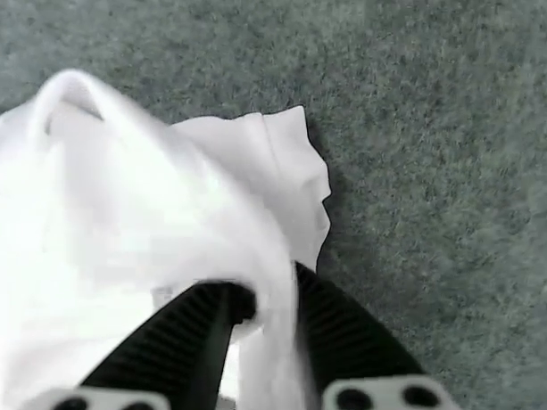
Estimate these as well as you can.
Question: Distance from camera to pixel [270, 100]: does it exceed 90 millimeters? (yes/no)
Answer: Yes.

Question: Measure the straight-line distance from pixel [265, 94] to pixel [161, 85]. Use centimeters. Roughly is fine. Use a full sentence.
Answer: Between pixel [265, 94] and pixel [161, 85], the distance is 5 centimeters.

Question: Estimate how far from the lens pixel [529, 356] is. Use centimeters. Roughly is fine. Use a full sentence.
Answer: Pixel [529, 356] lies at roughly 22 centimeters from the camera.

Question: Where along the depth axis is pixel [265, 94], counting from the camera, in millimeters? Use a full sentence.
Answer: From the viewpoint of this photo, pixel [265, 94] is 184 millimeters away.

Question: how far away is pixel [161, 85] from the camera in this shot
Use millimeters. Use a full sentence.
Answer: The camera sees pixel [161, 85] at a depth of 180 millimeters.

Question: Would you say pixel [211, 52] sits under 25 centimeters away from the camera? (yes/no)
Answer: Yes.

